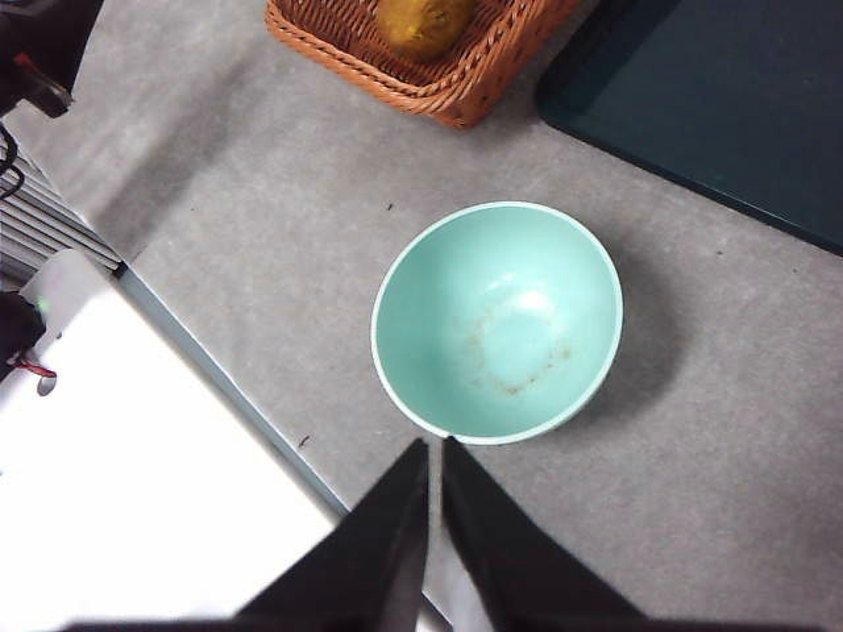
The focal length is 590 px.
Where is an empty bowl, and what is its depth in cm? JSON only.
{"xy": [497, 321], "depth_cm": 33.2}
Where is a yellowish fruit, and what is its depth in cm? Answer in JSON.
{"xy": [422, 23], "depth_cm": 37.8}
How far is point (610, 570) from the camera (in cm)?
26.8
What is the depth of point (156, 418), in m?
0.394
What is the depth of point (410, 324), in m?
0.315
